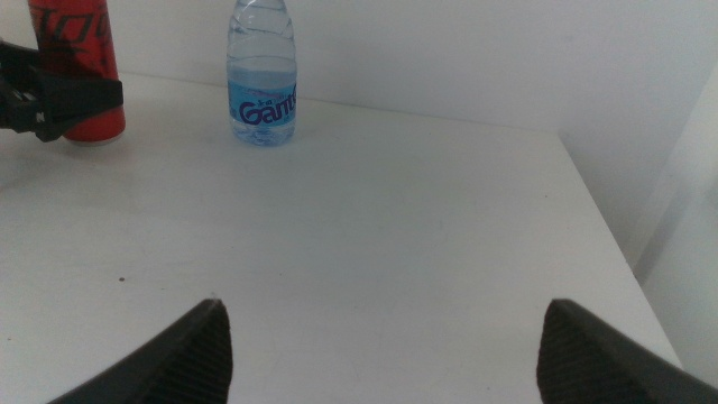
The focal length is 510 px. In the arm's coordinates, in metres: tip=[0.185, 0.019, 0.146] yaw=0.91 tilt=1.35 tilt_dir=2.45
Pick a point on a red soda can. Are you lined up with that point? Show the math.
Red soda can: at (71, 21)
Spot straight below the gripper: below the picture
Error right in the picture ≈ -0.233 m
Error up in the picture ≈ 0.332 m
Picture right, in the arm's axes = (cos(yaw), sin(yaw)) = (cos(0.91), sin(0.91)) = (0.614, 0.790)
Picture up, in the arm's axes = (-sin(yaw), cos(yaw)) = (-0.790, 0.614)
Move = error right · picture right + error up · picture up = -0.233 · (0.614, 0.790) + 0.332 · (-0.790, 0.614) = (-0.405, 0.020) m
New position = tip + move = (0.185, 0.019) + (-0.405, 0.020) = (-0.220, 0.039) m
Length of the move = √((-0.405)² + 0.020²) = 0.405 m
Lined up (within 0.02 m)? 0.405 ≥ 0.02, so no
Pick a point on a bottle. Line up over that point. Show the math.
Bottle: at (260, 37)
Spot straight below the gripper: below the picture
Error right in the picture ≈ -0.091 m
Error up in the picture ≈ 0.381 m
Picture right, in the arm's axes = (cos(yaw), sin(yaw)) = (cos(0.91), sin(0.91)) = (0.614, 0.790)
Picture up, in the arm's axes = (-sin(yaw), cos(yaw)) = (-0.790, 0.614)
Move = error right · picture right + error up · picture up = -0.091 · (0.614, 0.790) + 0.381 · (-0.790, 0.614) = (-0.357, 0.162) m
New position = tip + move = (0.185, 0.019) + (-0.357, 0.162) = (-0.172, 0.181) m
Length of the move = √((-0.357)² + 0.162²) = 0.392 m
Lined up to begin with (within 0.02 m)? 0.392 ≥ 0.02, so no
